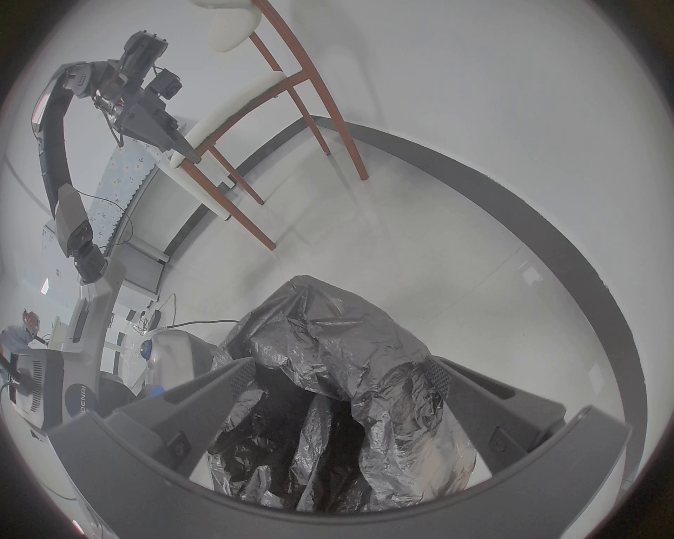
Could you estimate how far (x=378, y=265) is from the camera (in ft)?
1.33

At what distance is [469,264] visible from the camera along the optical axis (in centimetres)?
31.2

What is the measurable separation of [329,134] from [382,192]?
2.342ft

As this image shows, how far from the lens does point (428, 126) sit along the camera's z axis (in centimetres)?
33.2

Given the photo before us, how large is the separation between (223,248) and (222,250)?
0.01 m

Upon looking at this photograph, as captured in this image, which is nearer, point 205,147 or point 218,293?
point 205,147

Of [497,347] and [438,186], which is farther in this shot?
[438,186]

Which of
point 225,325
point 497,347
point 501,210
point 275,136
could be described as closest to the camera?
point 497,347

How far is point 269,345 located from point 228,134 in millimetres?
1526

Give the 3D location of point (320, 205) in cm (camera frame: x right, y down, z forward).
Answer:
(-5.5, -22.0, 60.8)

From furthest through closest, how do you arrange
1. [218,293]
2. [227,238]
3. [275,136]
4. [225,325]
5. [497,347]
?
1. [275,136]
2. [227,238]
3. [218,293]
4. [225,325]
5. [497,347]

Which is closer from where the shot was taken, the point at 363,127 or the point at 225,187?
the point at 363,127

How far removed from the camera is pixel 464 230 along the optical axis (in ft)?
1.13

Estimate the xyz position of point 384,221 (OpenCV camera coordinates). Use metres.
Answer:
(0.123, -0.124, 0.455)

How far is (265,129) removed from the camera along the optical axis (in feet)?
3.54

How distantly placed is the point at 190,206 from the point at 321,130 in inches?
47.23

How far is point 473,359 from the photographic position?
240mm

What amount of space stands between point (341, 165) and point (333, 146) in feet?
0.73

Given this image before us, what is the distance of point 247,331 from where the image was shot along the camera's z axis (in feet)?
0.45

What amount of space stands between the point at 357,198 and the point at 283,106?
3.764 ft

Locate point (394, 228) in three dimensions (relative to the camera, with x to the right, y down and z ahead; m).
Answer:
(0.142, -0.101, 0.431)

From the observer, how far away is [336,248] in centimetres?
48.3

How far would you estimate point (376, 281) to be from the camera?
1.275 ft
